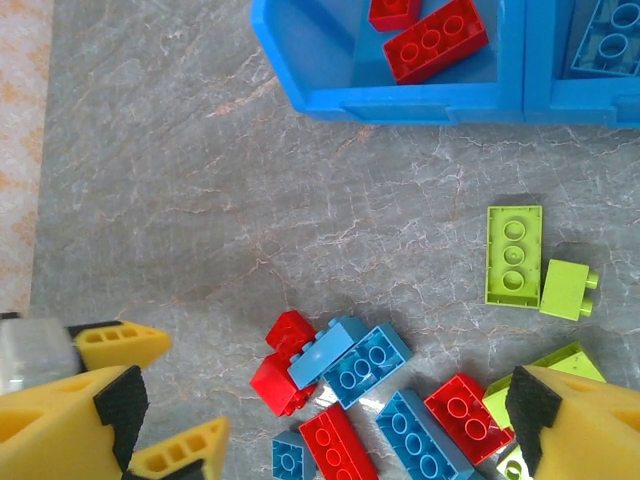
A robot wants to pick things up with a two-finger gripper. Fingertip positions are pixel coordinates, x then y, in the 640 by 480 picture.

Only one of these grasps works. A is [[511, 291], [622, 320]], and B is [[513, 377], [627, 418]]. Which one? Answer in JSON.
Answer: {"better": "A", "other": "misses"}

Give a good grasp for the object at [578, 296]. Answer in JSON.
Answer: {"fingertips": [[560, 325], [565, 246]]}

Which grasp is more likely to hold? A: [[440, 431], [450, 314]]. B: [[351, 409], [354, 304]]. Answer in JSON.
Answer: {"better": "B", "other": "misses"}

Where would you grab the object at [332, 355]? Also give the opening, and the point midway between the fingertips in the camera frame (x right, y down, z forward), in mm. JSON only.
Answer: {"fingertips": [[329, 302], [329, 406]], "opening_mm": 83, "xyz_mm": [4, 95, 317]}

